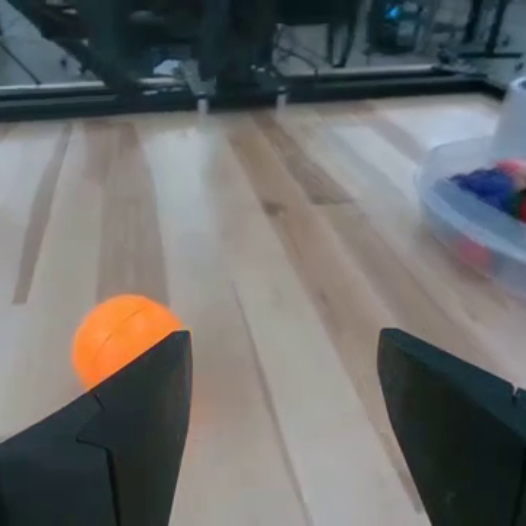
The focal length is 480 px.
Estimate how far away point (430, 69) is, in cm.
73.0
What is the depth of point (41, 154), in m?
0.497
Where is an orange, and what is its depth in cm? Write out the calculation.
Pixel: (127, 323)
Edges: (71, 363), (157, 304)
Size in pixels = sqrt((157 - 71)^2 + (363 - 304)^2) = 104 px
Real size ≈ 4.6 cm
Depth = focal length * real size / size in pixels = 480 * 4.6 / 104 = 21.2 cm
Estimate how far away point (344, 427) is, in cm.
22.0
